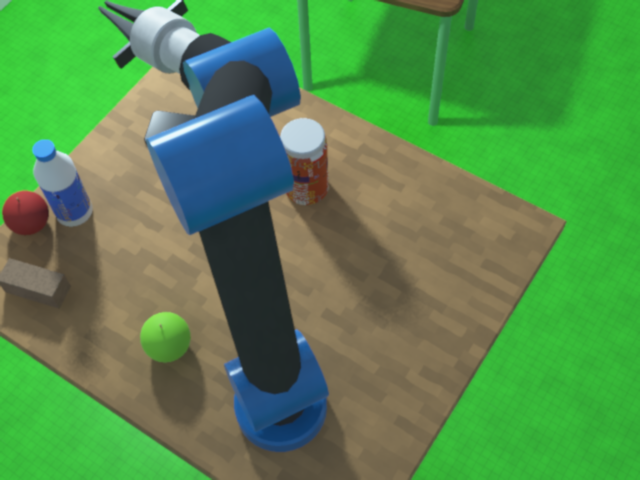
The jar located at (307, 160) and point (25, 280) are 0.4 m apart.
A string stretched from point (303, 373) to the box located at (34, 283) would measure 0.5 m.
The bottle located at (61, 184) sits 1.3 m from the camera.
